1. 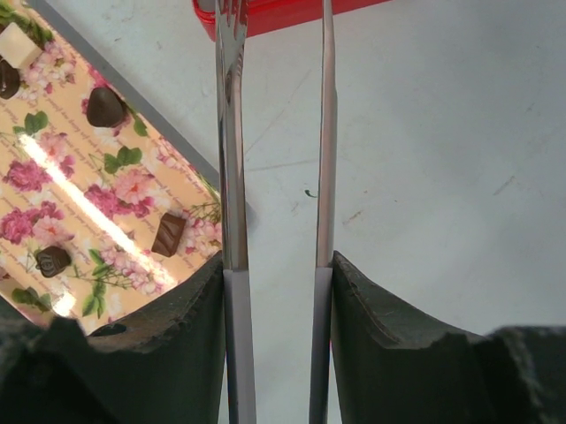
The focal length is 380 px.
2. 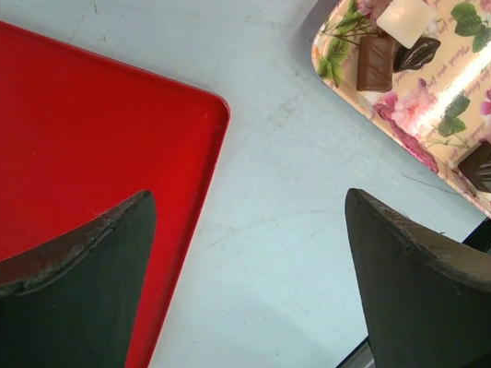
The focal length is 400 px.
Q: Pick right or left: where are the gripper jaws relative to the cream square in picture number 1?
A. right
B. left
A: A
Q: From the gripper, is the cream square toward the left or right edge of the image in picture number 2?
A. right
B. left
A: A
